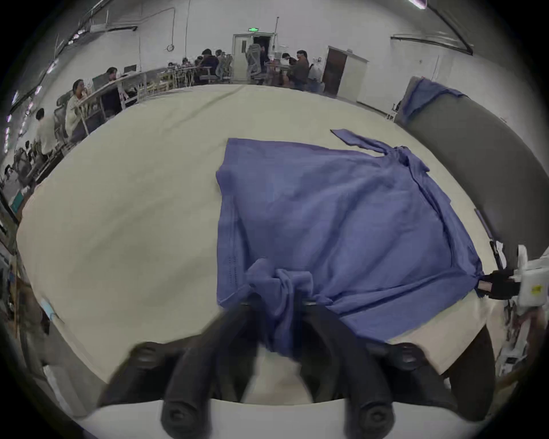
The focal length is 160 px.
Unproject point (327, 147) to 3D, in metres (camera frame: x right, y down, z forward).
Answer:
(0.113, -0.155, 0.315)

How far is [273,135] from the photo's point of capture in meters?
0.316

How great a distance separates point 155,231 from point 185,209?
0.141 ft

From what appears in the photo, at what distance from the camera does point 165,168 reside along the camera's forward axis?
0.214 metres

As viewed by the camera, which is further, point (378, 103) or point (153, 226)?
point (378, 103)

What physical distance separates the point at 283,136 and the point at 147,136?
338mm

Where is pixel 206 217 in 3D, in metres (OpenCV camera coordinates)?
(-0.075, -0.003, 0.170)

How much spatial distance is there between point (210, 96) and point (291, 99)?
0.365m

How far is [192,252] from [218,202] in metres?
0.068

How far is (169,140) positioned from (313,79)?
630.8 centimetres

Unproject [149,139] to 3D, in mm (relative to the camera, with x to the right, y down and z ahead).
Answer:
(-298, -191, 279)

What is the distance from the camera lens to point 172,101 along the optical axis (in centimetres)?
52.2

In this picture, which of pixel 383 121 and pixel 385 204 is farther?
pixel 383 121

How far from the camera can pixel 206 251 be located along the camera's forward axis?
149mm

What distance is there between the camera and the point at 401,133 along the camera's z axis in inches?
28.53

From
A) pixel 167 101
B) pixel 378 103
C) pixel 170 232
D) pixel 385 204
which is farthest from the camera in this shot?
pixel 378 103

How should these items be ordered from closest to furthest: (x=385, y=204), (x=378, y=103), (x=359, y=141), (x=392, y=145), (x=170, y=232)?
(x=170, y=232) → (x=385, y=204) → (x=359, y=141) → (x=392, y=145) → (x=378, y=103)

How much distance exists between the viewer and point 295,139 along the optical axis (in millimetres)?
316

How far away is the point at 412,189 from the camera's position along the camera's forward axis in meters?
0.268

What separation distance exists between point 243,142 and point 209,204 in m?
0.162

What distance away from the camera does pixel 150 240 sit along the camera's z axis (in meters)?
0.142

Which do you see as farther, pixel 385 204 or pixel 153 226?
pixel 385 204

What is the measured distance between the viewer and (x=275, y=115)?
41.4 cm
